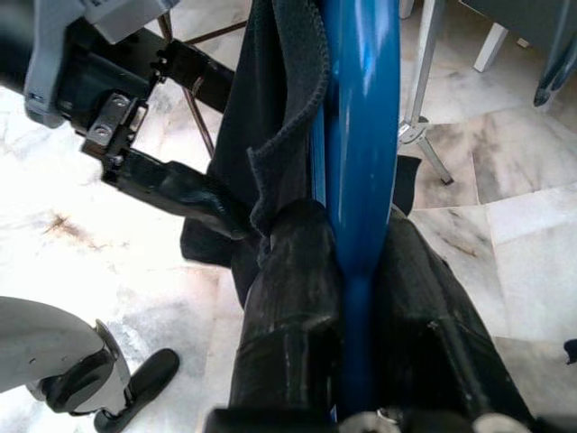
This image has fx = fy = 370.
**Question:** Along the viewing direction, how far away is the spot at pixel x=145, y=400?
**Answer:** Depth: 73 cm.

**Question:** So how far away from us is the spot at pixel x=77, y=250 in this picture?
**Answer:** About 95 cm.

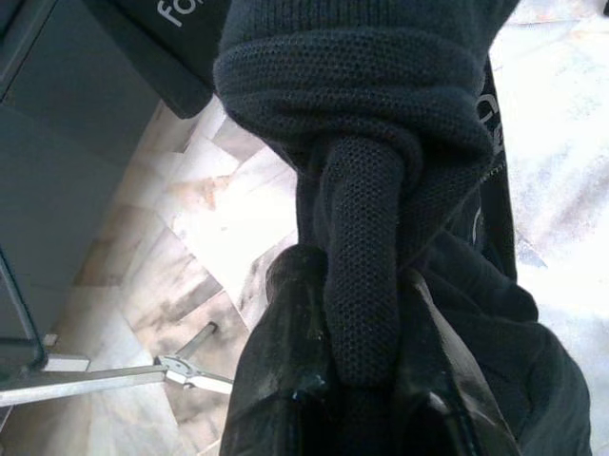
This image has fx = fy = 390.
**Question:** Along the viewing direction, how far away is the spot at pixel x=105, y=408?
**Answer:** Depth: 114 cm.

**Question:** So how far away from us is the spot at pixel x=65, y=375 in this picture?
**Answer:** About 49 cm.

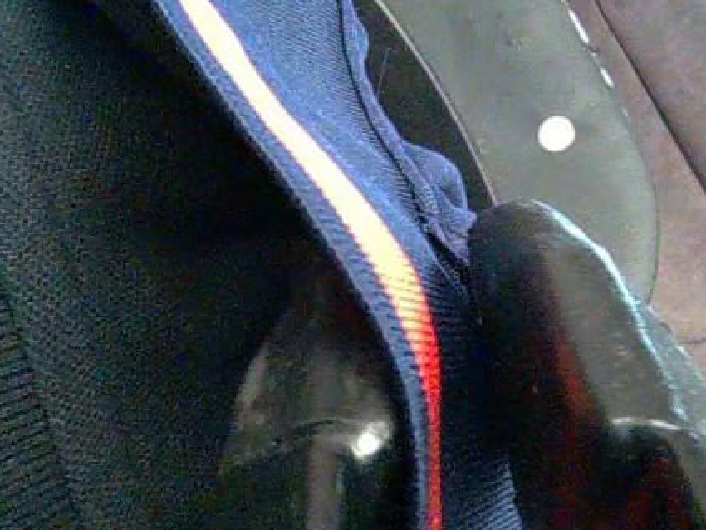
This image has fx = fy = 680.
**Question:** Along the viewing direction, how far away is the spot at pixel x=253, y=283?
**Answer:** Depth: 9 cm.

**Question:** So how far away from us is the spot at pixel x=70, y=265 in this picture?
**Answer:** About 8 cm.

